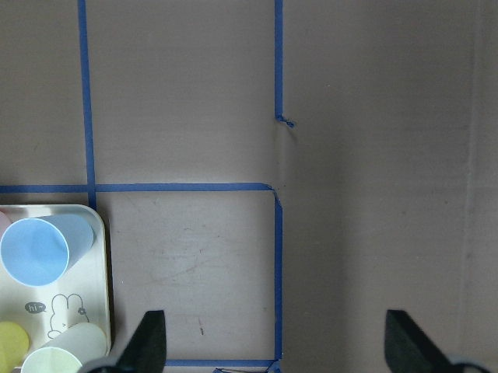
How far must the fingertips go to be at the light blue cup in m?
Close to 0.387 meters.
